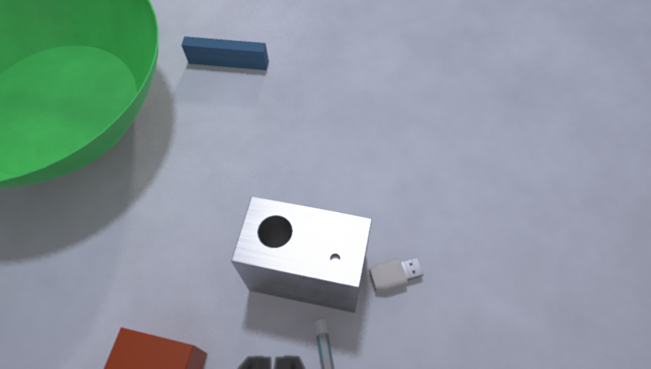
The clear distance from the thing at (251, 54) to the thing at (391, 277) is 19 centimeters.
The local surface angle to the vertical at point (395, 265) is 88°.
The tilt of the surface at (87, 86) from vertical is 90°.
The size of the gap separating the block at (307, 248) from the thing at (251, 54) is 14 centimeters.
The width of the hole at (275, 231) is 2 centimeters.
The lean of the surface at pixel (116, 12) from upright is 32°.
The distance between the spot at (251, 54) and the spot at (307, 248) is 19 centimeters.
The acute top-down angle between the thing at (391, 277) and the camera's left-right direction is 15°.
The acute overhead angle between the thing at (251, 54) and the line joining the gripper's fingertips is 8°.
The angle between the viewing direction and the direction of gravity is 27°.
